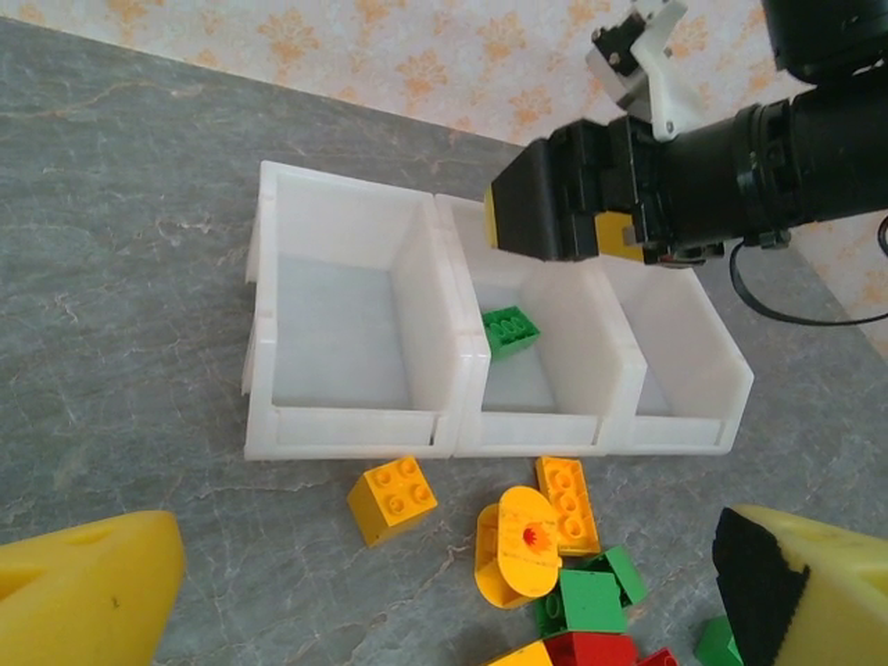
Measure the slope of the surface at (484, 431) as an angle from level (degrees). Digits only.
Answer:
48
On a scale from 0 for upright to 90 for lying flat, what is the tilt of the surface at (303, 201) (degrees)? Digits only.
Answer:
1
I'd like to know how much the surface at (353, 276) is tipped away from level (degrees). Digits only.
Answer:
4
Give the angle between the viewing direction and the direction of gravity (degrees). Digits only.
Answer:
44
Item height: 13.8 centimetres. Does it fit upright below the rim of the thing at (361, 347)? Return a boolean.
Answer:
False
